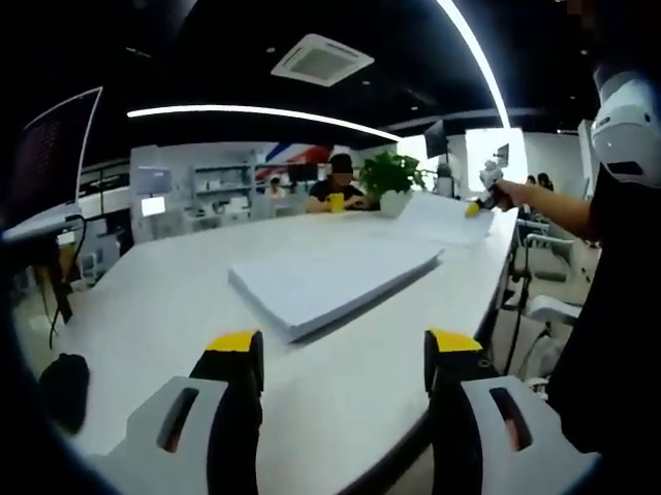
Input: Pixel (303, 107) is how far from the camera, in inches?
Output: 150.7 in.
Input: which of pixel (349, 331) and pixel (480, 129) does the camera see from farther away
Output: Pixel (480, 129).
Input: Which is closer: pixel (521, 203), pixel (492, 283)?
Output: Pixel (492, 283).
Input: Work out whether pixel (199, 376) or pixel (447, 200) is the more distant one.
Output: Pixel (447, 200).
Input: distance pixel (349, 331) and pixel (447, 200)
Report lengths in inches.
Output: 20.9 in.
